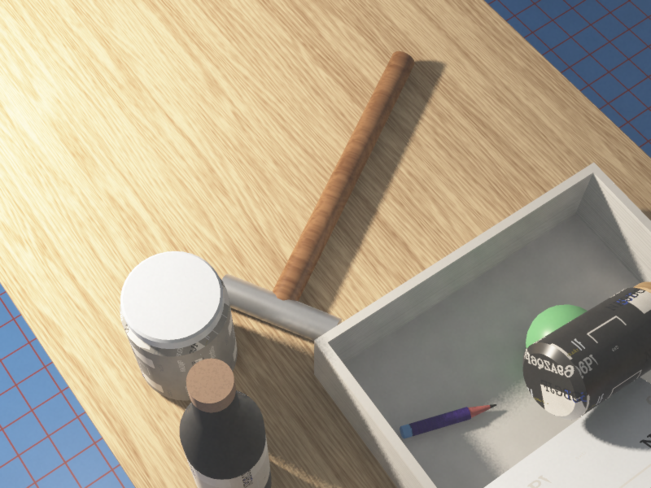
The pen at <442, 420> is how far from pixel <592, 40>? Tell me briefly.
Answer: Approximately 137.1 centimeters.
I need the actual distance from the jar at <176, 319> to the bottle at <223, 431>, not the on-screen one. Tell me briefly.
Answer: ~12.7 centimeters
Looking at this photo, what's the depth of the pen at <442, 420>? Answer in a sentence.
Answer: Its depth is about 86.4 centimeters.
For the hammer at <322, 220> and the bottle at <223, 431>, whose distance to the camera is larger? Answer in a sentence.
Answer: The hammer lies farther out.
What's the spatial distance between the hammer at <322, 220> and pixel <647, 135>? Tell me briefly.
Answer: Roughly 117.8 centimeters in a straight line.
